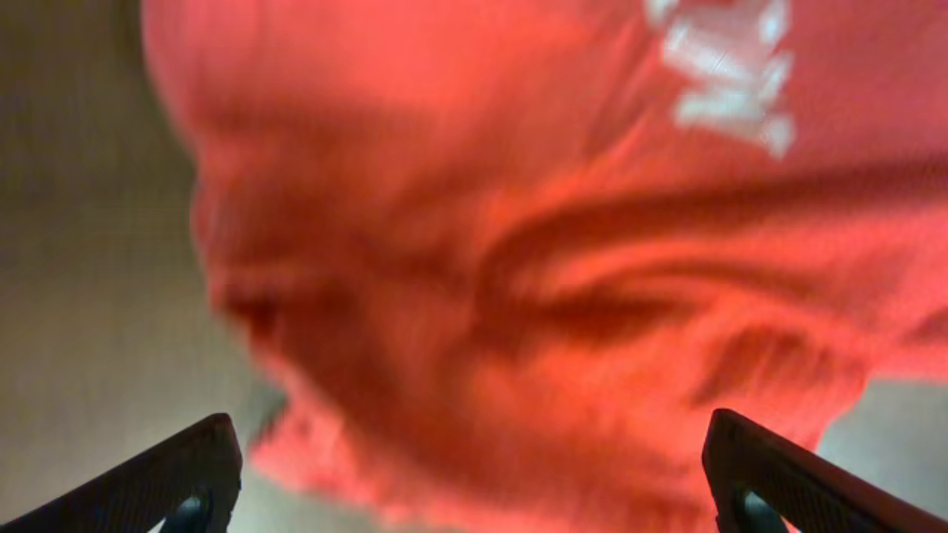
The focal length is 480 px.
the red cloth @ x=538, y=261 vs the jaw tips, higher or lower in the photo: Higher.
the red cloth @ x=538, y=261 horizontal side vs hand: Right.
